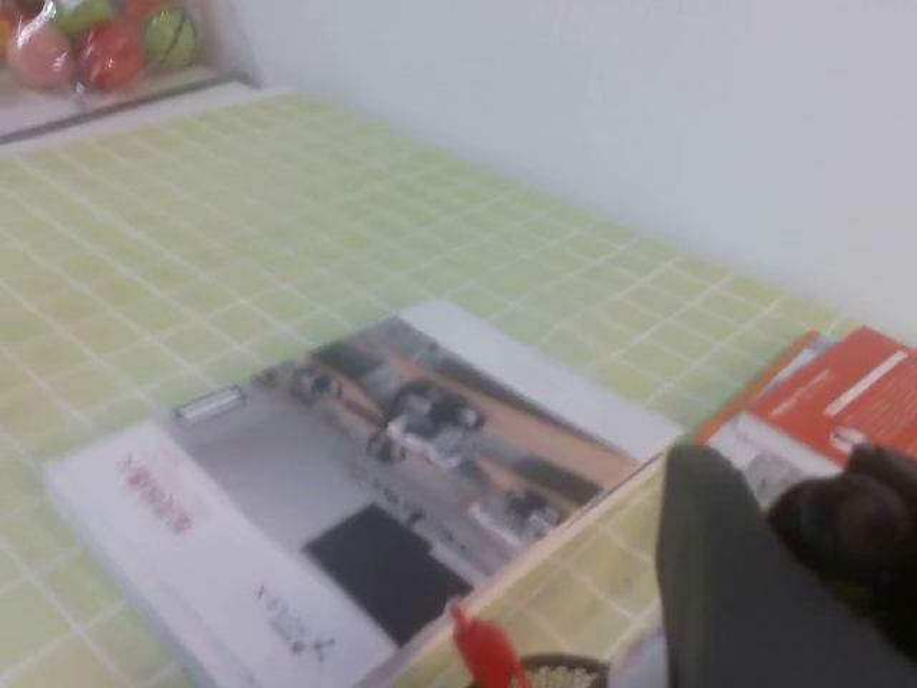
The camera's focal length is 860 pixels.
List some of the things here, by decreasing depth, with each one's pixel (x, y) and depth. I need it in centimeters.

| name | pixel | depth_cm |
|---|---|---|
| green apple | [171, 35] | 121.0 |
| red apple | [112, 55] | 113.8 |
| clear plastic bag | [75, 46] | 113.1 |
| red apple | [37, 55] | 110.3 |
| red booklet | [863, 389] | 58.1 |
| white book | [314, 521] | 44.9 |
| red chili pepper | [485, 648] | 28.0 |

